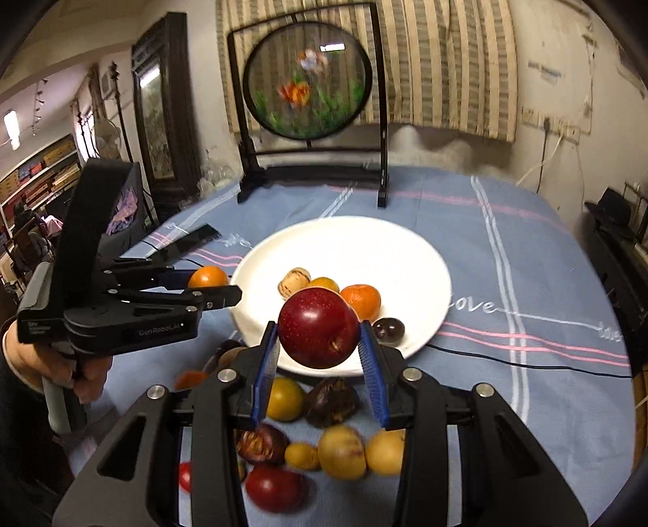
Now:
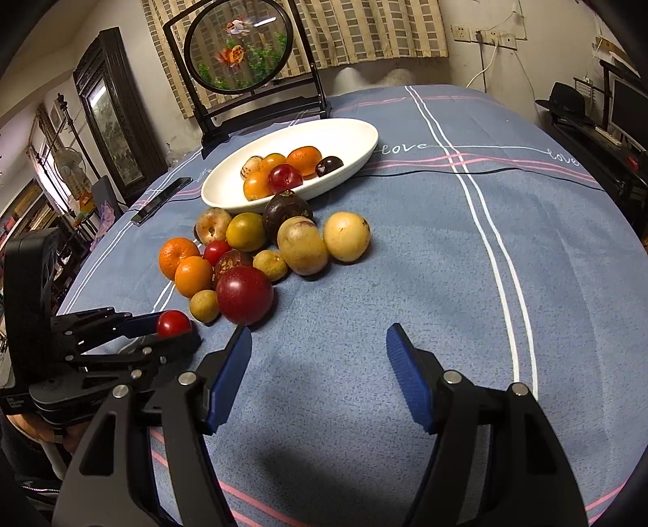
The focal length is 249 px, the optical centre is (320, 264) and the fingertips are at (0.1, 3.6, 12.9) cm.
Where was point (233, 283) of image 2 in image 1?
[265, 483]
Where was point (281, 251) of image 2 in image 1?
[319, 454]
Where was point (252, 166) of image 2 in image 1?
[295, 288]
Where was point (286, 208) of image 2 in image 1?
[334, 404]
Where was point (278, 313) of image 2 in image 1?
[305, 507]
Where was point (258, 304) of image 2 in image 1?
[288, 504]
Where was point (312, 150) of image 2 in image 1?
[373, 294]
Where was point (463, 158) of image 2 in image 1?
[525, 342]
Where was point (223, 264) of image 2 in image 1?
[252, 438]
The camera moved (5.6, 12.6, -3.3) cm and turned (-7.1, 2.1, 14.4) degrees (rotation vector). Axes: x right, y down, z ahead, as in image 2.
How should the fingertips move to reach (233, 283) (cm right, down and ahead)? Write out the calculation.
In image 1: (265, 483)
Lens distortion: too large to triangulate
Depth by eye ≈ 15.9 cm
Right of the camera ≈ -5.8 cm
Down from the camera ≈ 1.3 cm
Offset = (right, down, depth) - fingertips = (-5.8, 1.3, 15.9) - (0.1, 3.6, 12.9) = (-5.9, -2.3, 3.0) cm
If I closed now, would that point be between the fingertips? no
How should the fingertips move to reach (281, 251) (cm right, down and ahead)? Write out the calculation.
In image 1: (319, 454)
Lens distortion: too large to triangulate
Depth by eye ≈ 18.3 cm
Right of the camera = (x - centre x) · depth / focal length = (281 - 320) · 18.3 / 249 = -2.9 cm
Down from the camera = (y - centre y) · depth / focal length = (251 - 264) · 18.3 / 249 = -1.0 cm
Offset = (right, down, depth) - fingertips = (-2.9, -1.0, 18.3) - (0.1, 3.6, 12.9) = (-3.0, -4.6, 5.4) cm
If I closed now, would that point be between the fingertips? no
